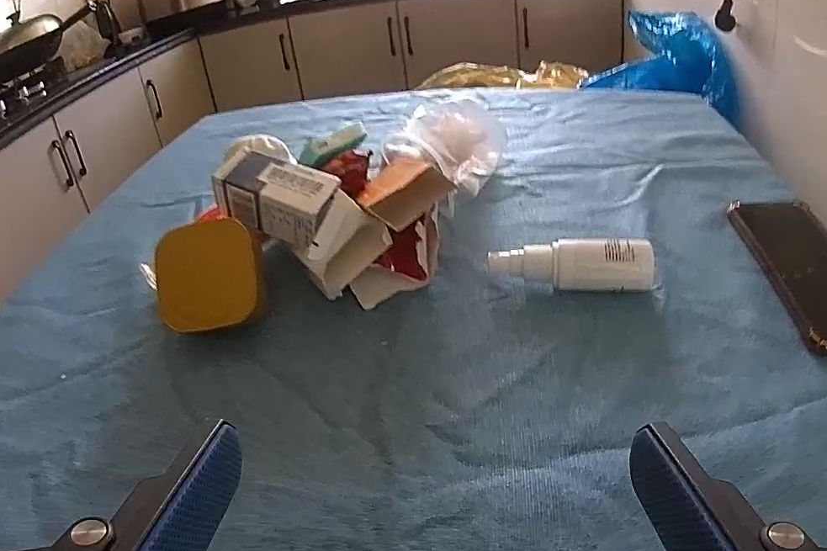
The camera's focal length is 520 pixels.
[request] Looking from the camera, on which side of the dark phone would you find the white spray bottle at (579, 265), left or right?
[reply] left
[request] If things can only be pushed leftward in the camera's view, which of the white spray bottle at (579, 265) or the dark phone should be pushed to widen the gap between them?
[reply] the white spray bottle
